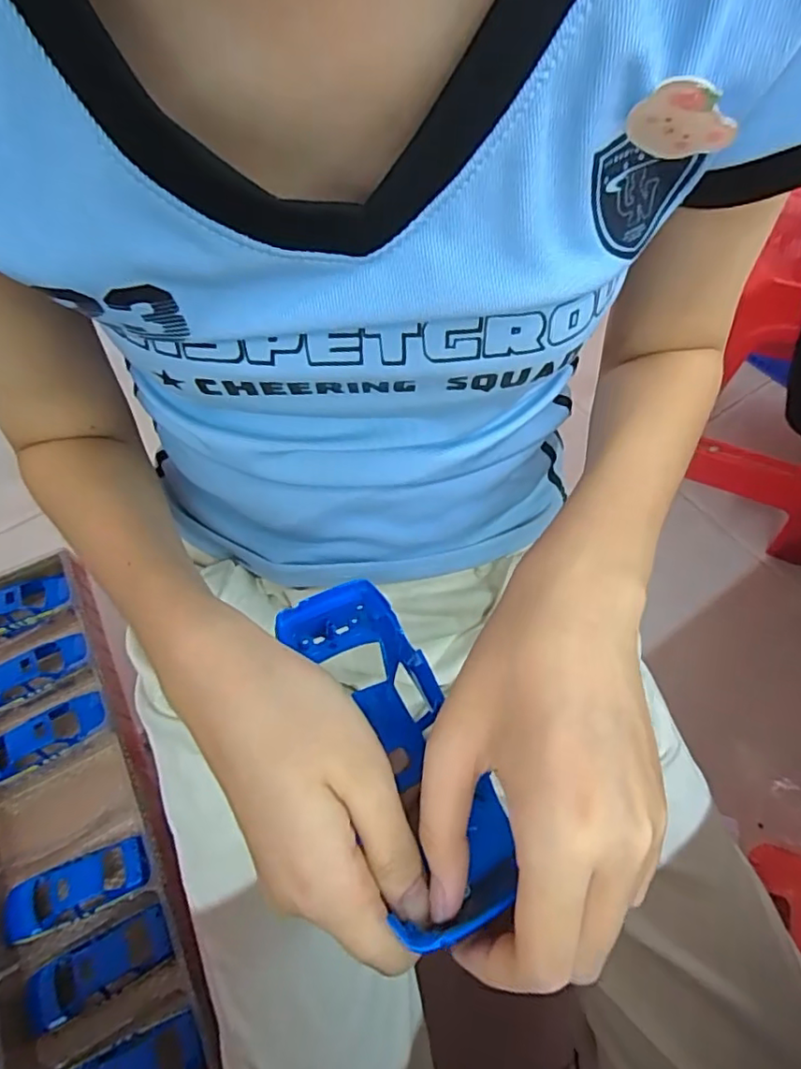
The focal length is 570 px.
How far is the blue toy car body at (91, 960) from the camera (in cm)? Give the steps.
Edges: (27, 1011), (167, 925)
Real size ≈ 14.5 cm
Apparent size = √((167 − 27)² + (1011 − 925)²) = 164 px
Distance = focal length × real size ÷ apparent size = 570 × 14.5 ÷ 164 = 50.4 cm
